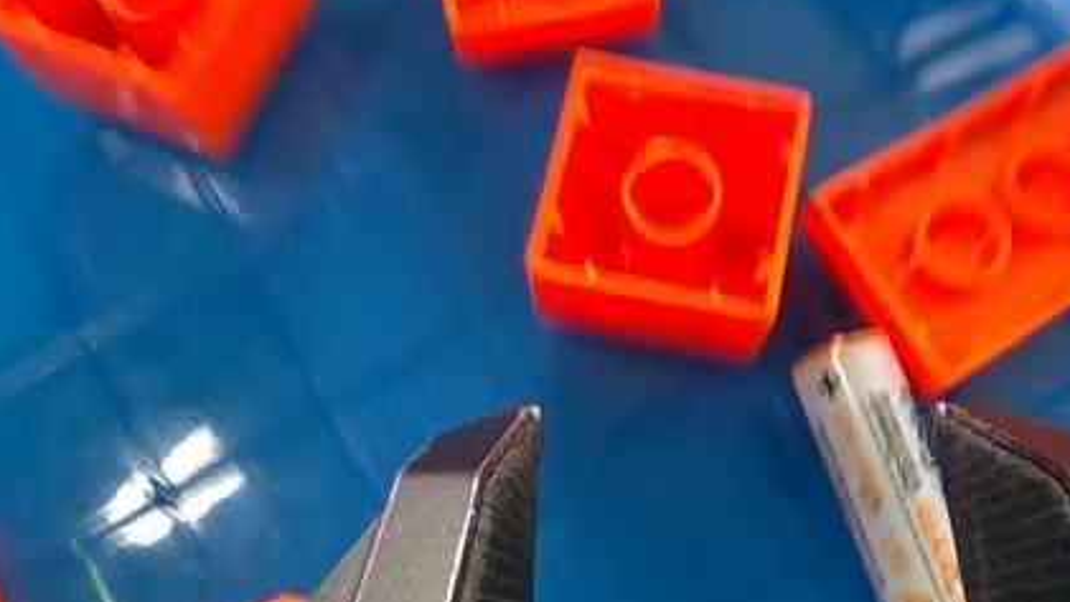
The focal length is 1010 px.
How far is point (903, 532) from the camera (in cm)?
12.9
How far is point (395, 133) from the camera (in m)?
0.16
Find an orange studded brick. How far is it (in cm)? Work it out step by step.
Position in the image: (667, 204)
Endpoints: (642, 340), (692, 73)
Size in pixels = √((692 - 642)² + (340 - 73)²) = 272 px
True size ≈ 3.8 cm
Depth = focal length × true size / size in pixels = 1010 × 3.8 / 272 = 14.1 cm
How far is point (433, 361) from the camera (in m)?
0.15
